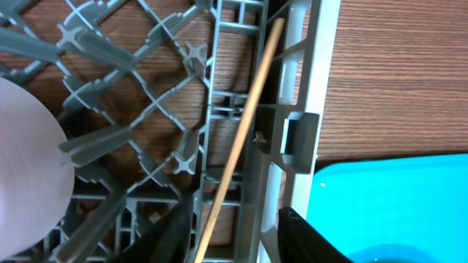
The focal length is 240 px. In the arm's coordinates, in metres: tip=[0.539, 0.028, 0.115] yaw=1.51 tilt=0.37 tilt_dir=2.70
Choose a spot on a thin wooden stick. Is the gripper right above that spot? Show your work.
Thin wooden stick: pixel (272, 43)
Going straight down, the gripper lands at: (215, 157)
Error right in the image ≈ 0.035 m
Error up in the image ≈ 0.085 m
Image right, in the arm's axes = (cos(yaw), sin(yaw)) = (cos(1.51), sin(1.51)) = (0.061, 0.998)
Image up, in the arm's axes = (-sin(yaw), cos(yaw)) = (-0.998, 0.061)
Move = error right * image right + error up * image up = 0.035 * (0.061, 0.998) + 0.085 * (-0.998, 0.061) = (-0.083, 0.040) m
Goal = tip + move = (0.539, 0.028) + (-0.083, 0.040) = (0.456, 0.068) m
Length of the move = sqrt((-0.083)^2 + 0.040^2) = 0.092 m
Lined up (within 0.02 m)? 0.092 >= 0.02, so no
